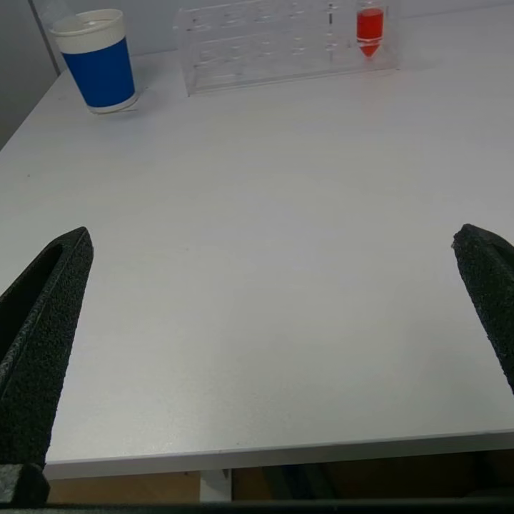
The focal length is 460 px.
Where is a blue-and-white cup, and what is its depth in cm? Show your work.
Location: (98, 61)
Edge pixels: (67, 67), (129, 56)
Apparent size = √((129 - 67)² + (67 - 56)²) = 63 px
True size ≈ 7.0 cm
Depth = focal length · true size / apparent size = 460 · 7.0 / 63 = 51.1 cm
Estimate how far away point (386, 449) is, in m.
0.217
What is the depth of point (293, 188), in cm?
37.4
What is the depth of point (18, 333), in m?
0.086
